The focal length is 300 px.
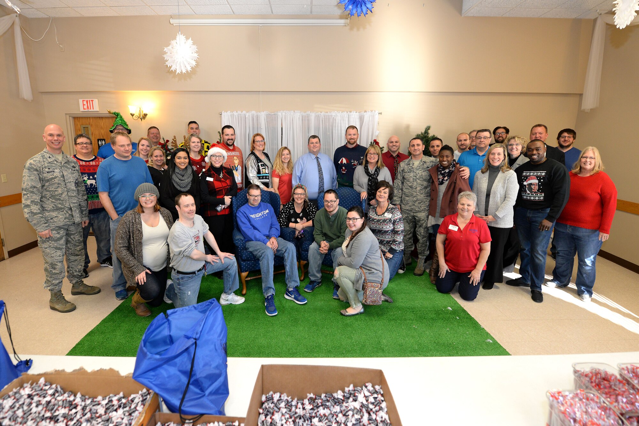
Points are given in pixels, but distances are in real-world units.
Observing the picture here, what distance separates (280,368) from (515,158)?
11.8 feet

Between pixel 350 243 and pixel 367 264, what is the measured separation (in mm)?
249

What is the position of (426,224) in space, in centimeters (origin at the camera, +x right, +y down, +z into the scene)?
(130, 14, 371)

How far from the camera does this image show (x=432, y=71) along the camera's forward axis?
16.9ft

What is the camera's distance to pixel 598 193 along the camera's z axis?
9.86 feet

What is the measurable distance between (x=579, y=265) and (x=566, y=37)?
13.4ft

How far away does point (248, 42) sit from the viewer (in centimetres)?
503

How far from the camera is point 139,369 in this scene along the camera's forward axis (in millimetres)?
1107

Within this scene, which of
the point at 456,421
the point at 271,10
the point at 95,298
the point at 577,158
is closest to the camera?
the point at 456,421

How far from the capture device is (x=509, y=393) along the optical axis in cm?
146

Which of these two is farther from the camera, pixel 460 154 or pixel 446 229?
pixel 460 154

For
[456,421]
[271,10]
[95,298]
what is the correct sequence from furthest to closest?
[271,10] → [95,298] → [456,421]

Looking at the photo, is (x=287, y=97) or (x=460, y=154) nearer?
(x=460, y=154)

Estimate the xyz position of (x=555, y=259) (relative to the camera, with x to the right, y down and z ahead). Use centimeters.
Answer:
(281, 55, 363)

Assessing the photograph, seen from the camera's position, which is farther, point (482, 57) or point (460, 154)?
point (482, 57)

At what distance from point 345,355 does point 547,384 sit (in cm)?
122

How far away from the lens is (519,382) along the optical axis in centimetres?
152

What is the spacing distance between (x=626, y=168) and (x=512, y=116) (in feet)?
5.78

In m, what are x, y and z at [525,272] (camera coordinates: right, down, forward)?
(2.40, 0.70, 3.54)

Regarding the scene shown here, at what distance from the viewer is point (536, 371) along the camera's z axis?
1581 mm

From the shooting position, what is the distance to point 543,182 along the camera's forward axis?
315cm

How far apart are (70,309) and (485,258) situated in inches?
160

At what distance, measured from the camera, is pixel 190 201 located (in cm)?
252
